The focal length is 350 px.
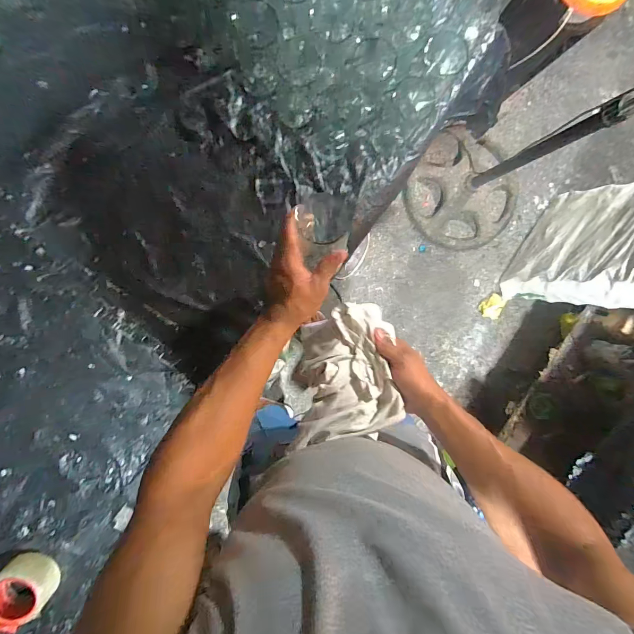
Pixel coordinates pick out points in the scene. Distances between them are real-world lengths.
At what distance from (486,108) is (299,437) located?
3.223 feet

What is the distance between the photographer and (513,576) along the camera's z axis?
0.25 metres

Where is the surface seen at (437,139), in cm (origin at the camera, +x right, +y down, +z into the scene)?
(49.7, -72.9, 142.7)

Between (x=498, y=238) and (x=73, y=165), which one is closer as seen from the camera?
(x=73, y=165)

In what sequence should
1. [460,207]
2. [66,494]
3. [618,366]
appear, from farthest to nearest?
[460,207]
[618,366]
[66,494]

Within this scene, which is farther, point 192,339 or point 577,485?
point 577,485

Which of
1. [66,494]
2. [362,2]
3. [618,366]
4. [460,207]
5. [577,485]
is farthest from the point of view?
[460,207]

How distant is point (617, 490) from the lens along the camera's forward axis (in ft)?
2.77

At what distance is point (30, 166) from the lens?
1.947ft

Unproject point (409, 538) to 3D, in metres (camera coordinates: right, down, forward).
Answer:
(0.072, 0.172, 0.270)

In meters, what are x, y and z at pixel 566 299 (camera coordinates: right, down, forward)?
(0.890, -0.064, 1.238)

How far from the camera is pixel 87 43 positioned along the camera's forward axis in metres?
0.62

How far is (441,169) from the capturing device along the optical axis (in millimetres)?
1392

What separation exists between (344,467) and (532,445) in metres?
1.21

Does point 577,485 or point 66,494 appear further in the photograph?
point 577,485

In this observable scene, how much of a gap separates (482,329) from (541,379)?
0.35 metres

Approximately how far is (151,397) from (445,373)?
122.4 centimetres

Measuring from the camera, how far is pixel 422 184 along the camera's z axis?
142.3cm

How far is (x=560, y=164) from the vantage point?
1551mm

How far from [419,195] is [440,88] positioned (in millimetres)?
802

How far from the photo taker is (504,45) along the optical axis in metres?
0.74

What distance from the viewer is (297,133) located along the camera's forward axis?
25.96 inches

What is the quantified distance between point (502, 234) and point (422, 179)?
43.5 centimetres
